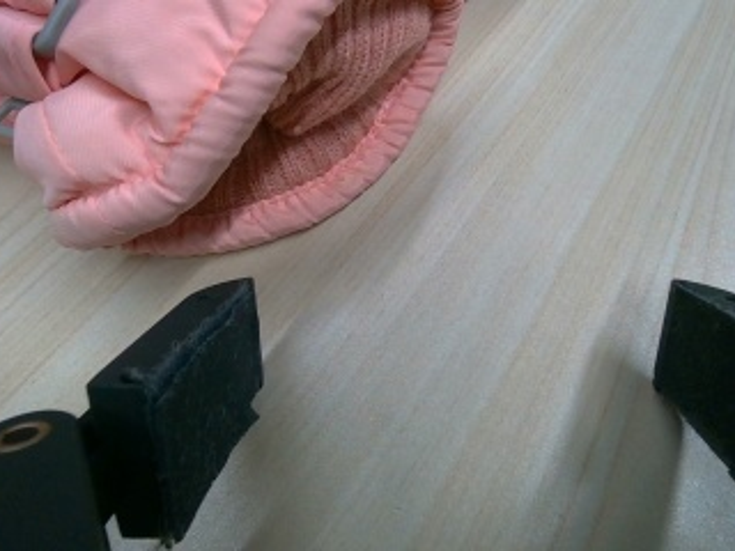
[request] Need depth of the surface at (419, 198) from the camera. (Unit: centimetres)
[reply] 12.3 cm
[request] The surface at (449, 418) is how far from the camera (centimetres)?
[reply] 9.8 cm
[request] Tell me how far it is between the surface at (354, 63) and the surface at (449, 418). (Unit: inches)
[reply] 2.9 in
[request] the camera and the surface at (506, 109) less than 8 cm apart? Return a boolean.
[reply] false
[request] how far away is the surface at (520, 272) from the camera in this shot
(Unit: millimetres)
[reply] 111 mm
